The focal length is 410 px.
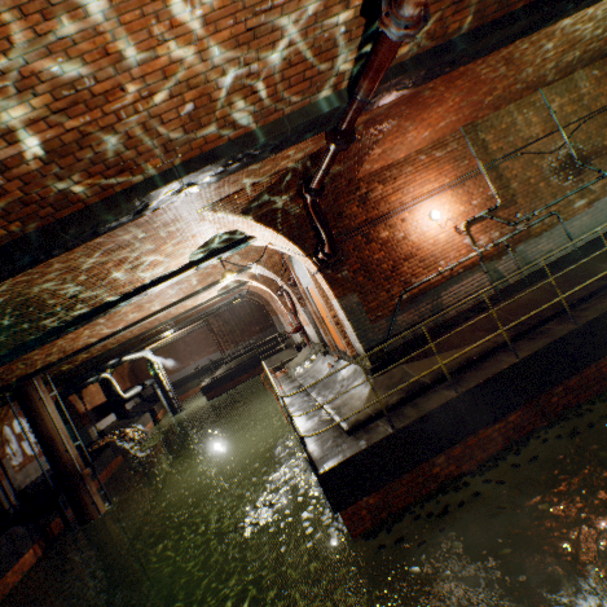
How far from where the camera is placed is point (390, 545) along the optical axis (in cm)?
691

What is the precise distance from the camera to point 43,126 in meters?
2.93

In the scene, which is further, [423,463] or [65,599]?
[65,599]

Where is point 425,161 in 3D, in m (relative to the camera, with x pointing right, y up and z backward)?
(2.80, 3.32, -9.74)

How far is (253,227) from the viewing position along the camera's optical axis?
8359 millimetres

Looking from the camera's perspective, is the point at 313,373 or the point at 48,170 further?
the point at 313,373

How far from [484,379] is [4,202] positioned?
7.12m

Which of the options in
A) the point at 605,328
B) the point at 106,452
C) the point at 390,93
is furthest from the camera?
the point at 106,452

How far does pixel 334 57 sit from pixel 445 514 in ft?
22.8

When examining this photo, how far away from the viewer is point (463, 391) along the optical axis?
7155mm

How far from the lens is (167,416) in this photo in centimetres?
3658

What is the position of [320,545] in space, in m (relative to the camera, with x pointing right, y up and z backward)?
(0.51, -7.81, -13.57)

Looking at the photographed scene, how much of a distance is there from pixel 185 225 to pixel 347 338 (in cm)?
520

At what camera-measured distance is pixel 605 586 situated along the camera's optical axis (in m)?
7.41

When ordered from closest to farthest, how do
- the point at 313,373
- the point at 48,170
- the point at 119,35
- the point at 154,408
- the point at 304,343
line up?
the point at 119,35, the point at 48,170, the point at 313,373, the point at 304,343, the point at 154,408

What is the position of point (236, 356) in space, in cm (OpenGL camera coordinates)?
(-552, -427, -3333)

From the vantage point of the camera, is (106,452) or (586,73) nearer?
(586,73)

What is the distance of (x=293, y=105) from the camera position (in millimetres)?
4199

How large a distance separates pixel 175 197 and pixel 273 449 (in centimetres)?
2352

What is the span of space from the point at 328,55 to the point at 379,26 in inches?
31.3

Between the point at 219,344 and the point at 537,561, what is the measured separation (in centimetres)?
2821

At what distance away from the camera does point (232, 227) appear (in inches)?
332

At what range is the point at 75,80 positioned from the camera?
2740 mm
